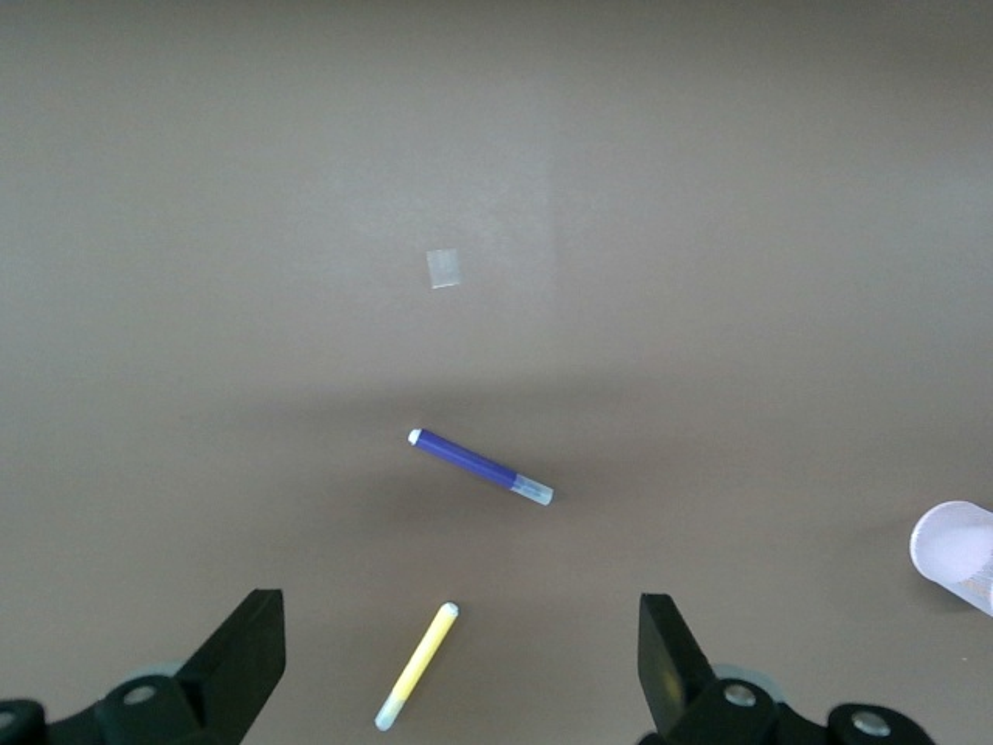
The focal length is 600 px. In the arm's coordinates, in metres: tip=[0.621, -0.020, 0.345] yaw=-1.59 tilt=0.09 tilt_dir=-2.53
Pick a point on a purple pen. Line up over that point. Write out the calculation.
Purple pen: pixel (480, 467)
Going straight down, the gripper lands at: (466, 385)
Offset right in the picture ≈ 0.009 m
Offset up in the picture ≈ -0.072 m
Picture right, in the arm's axes = (cos(yaw), sin(yaw)) = (cos(-1.59), sin(-1.59)) = (-0.019, -1.000)
Picture up, in the arm's axes = (-sin(yaw), cos(yaw)) = (1.000, -0.019)
Move = offset right · picture right + offset up · picture up = 0.009 · (-0.019, -1.000) + (-0.072) · (1.000, -0.019) = (-0.072, -0.008) m
Target = tip + move = (0.621, -0.020) + (-0.072, -0.008) = (0.549, -0.028) m
Length of the move = √((-0.072)² + (-0.008)²) = 0.072 m
Lined up before the move (within 0.02 m)? 0.072 ≥ 0.02, so no
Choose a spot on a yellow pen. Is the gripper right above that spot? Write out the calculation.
Yellow pen: pixel (416, 666)
Going straight down, the gripper lands at: (466, 385)
Offset right in the picture ≈ -0.052 m
Offset up in the picture ≈ -0.249 m
Picture right, in the arm's axes = (cos(yaw), sin(yaw)) = (cos(-1.59), sin(-1.59)) = (-0.019, -1.000)
Picture up, in the arm's axes = (-sin(yaw), cos(yaw)) = (1.000, -0.019)
Move = offset right · picture right + offset up · picture up = -0.052 · (-0.019, -1.000) + (-0.249) · (1.000, -0.019) = (-0.248, 0.057) m
Target = tip + move = (0.621, -0.020) + (-0.248, 0.057) = (0.373, 0.037) m
Length of the move = √((-0.248)² + 0.057²) = 0.254 m
Lined up (within 0.02 m)? 0.254 ≥ 0.02, so no
